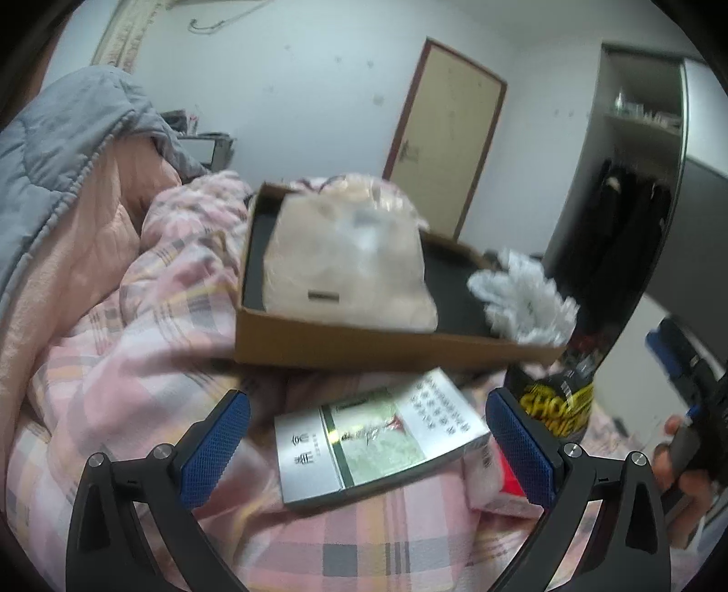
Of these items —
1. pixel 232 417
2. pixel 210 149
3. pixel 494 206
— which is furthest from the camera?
pixel 494 206

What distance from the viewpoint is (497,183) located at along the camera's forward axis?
6.831 ft

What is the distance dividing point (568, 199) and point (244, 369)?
1368 millimetres

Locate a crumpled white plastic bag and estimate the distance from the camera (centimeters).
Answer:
(523,292), 24.9 centimeters

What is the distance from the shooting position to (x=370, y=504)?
97mm

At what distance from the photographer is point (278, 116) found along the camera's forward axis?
1.61 m

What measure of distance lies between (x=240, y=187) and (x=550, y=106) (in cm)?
237.3

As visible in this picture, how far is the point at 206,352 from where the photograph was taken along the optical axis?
0.424 ft

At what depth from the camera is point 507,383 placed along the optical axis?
16.2 centimetres

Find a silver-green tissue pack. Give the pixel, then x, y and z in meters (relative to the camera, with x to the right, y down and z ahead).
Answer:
[378, 437], at (0.005, 0.059, 0.118)

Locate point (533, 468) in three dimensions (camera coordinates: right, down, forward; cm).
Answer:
(5.0, 4.8, 6.3)

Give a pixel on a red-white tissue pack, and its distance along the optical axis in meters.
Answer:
[505,478], 0.092 meters

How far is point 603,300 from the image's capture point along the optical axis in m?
0.89

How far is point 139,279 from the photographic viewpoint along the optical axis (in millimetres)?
222

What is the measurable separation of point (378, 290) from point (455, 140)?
250.4cm

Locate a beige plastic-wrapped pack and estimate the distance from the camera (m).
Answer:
(351, 260), 0.128 m

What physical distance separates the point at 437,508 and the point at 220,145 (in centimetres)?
194.0

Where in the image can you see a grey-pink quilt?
(68,150)

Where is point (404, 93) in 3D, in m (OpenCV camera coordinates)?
(0.300, -1.693, 1.729)

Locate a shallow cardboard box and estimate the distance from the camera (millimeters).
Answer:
(364,349), 144 millimeters

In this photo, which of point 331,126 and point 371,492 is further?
point 331,126

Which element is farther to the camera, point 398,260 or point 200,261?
point 200,261

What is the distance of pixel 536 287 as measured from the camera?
240 mm
